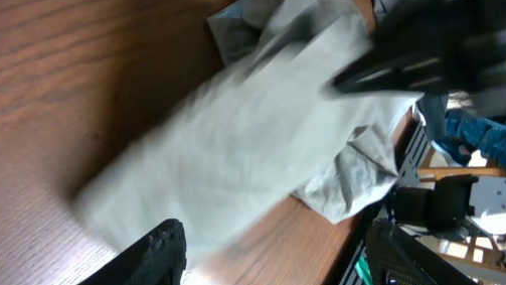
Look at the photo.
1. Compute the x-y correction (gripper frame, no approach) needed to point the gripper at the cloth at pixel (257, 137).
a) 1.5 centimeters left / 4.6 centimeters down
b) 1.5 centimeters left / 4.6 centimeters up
a) 1.5 centimeters left / 4.6 centimeters down
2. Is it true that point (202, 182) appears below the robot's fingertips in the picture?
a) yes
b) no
b) no
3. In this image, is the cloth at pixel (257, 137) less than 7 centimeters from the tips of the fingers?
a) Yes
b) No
b) No
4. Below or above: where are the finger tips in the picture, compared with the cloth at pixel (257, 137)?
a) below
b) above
a) below
